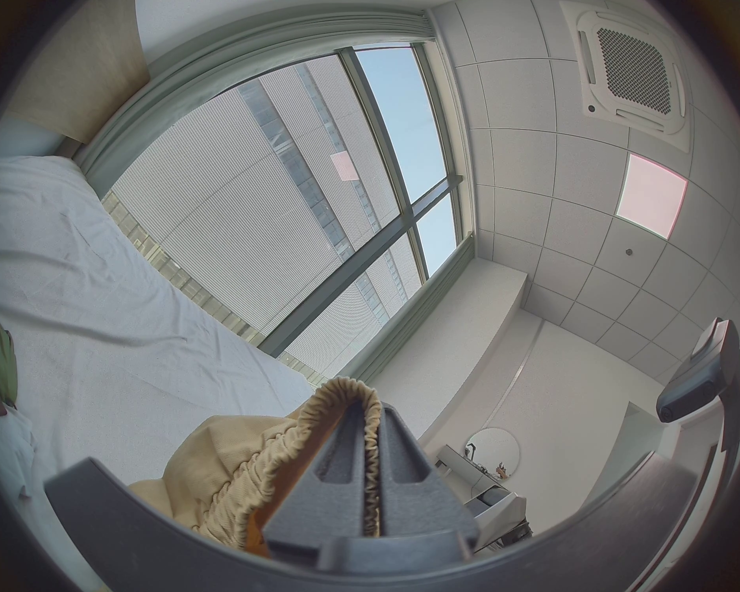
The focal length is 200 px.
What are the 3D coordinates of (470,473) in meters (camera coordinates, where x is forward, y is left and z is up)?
(1.472, -0.996, -1.742)

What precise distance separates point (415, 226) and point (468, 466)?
241.2cm

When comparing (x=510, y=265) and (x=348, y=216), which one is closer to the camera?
(x=348, y=216)

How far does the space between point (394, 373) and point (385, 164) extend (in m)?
1.96

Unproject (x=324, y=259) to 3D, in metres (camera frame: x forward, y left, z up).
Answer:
(1.474, 0.335, 0.267)

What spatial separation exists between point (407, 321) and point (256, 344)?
4.706 ft

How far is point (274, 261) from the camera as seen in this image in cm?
121.3

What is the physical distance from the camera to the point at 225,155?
77.6 cm

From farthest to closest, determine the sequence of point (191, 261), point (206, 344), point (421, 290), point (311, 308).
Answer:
point (421, 290) → point (311, 308) → point (191, 261) → point (206, 344)

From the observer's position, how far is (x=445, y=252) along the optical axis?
8.008 feet

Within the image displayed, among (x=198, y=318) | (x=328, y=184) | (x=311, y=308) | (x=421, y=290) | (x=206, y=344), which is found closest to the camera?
(x=206, y=344)

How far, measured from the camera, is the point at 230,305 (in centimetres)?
109.8

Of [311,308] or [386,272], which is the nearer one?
[311,308]

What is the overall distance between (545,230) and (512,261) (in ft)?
2.12

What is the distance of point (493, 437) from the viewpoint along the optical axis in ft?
5.95

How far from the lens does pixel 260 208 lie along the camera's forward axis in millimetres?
1031

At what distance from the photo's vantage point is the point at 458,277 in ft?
8.35

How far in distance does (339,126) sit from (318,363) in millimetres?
1823

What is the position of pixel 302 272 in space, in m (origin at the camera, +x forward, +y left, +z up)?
(1.386, 0.477, 0.168)

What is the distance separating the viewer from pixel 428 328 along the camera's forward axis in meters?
2.25

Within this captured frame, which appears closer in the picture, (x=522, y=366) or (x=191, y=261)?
(x=191, y=261)

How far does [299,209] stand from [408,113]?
4.378 ft

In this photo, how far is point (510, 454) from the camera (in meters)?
1.62
